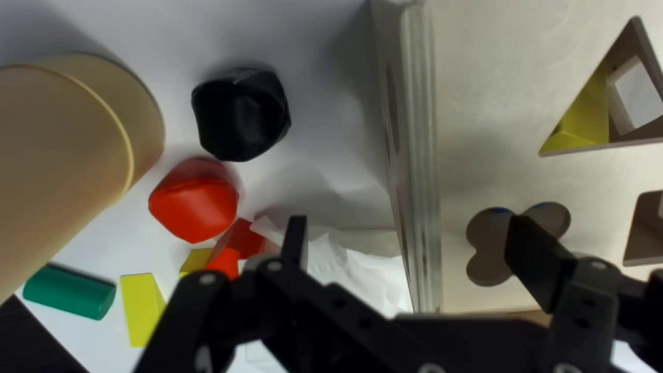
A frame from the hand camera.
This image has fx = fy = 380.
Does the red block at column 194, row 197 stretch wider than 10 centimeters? No
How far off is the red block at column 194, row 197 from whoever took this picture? 23.9 centimeters
